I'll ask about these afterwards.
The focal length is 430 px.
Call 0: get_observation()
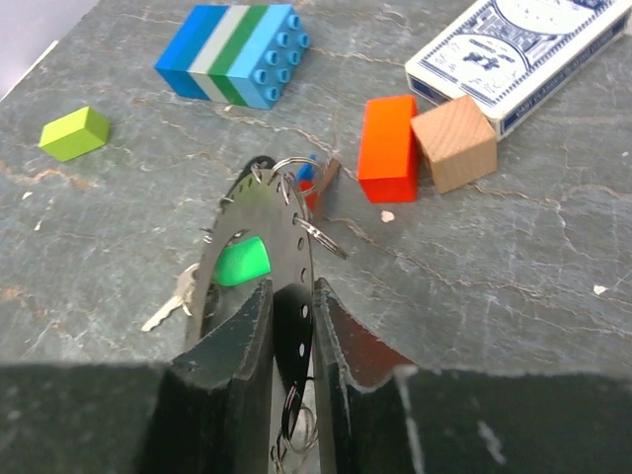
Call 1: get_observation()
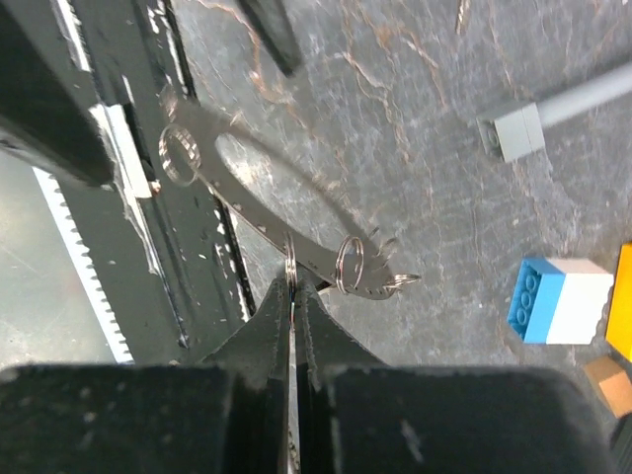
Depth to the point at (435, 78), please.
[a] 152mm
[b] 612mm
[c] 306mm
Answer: [c] 306mm
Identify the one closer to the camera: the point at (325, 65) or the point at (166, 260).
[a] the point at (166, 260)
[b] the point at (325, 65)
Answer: [b] the point at (325, 65)
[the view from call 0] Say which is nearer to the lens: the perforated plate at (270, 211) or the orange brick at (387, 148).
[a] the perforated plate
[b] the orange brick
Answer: [a] the perforated plate
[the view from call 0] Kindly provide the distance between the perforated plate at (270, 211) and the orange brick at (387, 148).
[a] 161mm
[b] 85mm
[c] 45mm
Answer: [b] 85mm
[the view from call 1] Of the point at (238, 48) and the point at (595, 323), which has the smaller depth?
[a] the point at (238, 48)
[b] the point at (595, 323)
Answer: [a] the point at (238, 48)
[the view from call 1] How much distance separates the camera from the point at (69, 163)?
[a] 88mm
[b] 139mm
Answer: [a] 88mm
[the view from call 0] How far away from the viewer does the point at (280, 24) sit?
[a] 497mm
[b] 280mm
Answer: [b] 280mm
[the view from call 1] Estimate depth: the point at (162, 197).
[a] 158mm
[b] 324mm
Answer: [b] 324mm
